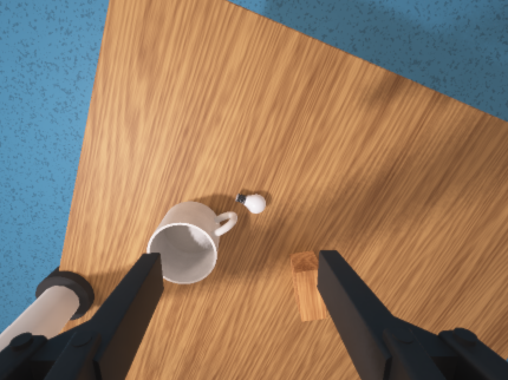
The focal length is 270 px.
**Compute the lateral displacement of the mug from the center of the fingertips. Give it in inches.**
For the mug: 3.1 inches to the left.

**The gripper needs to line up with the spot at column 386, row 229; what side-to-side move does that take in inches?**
9.3 inches to the right or so.

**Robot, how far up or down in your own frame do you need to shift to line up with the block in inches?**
Jog 6.9 inches down.

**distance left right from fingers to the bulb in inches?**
It comes to 0.8 inches to the right.

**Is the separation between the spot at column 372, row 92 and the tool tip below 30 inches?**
yes

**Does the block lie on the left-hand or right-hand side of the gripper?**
For the block, it's right.

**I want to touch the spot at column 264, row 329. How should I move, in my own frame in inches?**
Looks like 1.9 inches to the right, 12.1 inches down and 12.1 inches forward.

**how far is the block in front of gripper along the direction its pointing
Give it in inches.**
9.8 inches or so.

